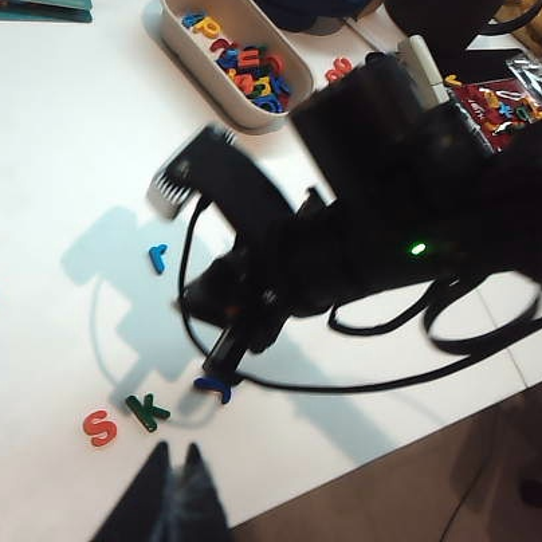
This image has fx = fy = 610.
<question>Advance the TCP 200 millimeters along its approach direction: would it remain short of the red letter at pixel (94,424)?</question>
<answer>yes</answer>
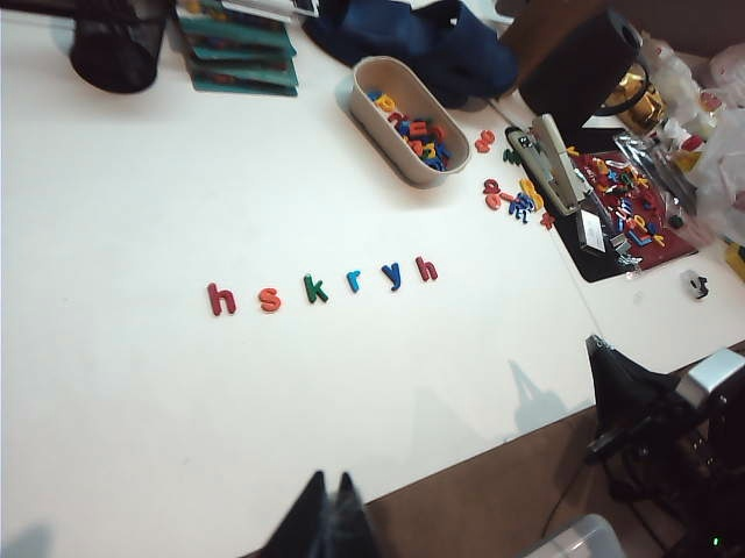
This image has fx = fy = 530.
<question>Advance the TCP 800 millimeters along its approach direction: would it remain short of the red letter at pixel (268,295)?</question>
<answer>no</answer>
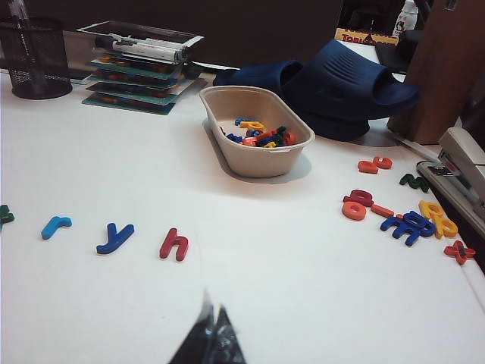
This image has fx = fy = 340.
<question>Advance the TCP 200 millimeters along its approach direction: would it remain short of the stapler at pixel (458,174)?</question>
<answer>yes</answer>
